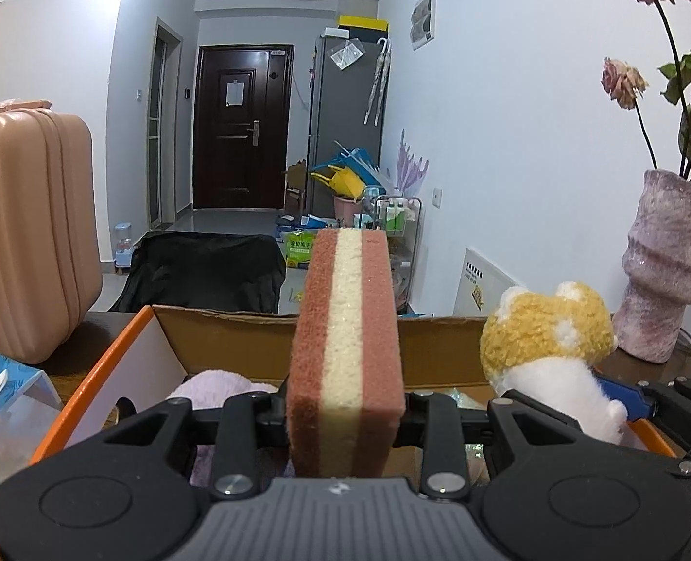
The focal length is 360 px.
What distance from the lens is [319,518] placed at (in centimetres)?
4.9

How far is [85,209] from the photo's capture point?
29.9 centimetres

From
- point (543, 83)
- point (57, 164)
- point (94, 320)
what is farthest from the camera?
point (543, 83)

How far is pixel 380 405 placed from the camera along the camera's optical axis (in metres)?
0.09

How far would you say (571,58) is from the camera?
70.4cm

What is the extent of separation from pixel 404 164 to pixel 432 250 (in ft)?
2.29

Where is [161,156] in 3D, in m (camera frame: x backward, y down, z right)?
(-3.281, -1.296, -1.909)

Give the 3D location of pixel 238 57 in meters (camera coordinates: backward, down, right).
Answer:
(-3.704, -2.736, -1.290)

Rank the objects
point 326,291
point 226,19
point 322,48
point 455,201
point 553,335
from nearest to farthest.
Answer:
point 326,291
point 553,335
point 455,201
point 322,48
point 226,19

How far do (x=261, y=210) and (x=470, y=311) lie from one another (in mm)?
3689

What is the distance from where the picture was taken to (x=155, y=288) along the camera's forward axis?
1.03m

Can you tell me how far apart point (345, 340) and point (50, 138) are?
313mm

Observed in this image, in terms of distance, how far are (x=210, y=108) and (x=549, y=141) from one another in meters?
4.15

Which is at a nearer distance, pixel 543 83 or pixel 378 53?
pixel 543 83

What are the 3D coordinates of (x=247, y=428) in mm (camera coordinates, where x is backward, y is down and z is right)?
(-80, 35, -23)

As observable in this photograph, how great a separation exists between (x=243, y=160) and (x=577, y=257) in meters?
4.16

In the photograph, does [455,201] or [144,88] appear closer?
[455,201]

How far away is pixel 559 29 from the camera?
713mm

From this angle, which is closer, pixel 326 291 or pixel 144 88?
pixel 326 291

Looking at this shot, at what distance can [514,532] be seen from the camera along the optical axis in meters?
0.04

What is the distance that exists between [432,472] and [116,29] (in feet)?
9.49

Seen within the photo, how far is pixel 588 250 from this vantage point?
0.74 metres

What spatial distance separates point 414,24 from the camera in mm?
1797
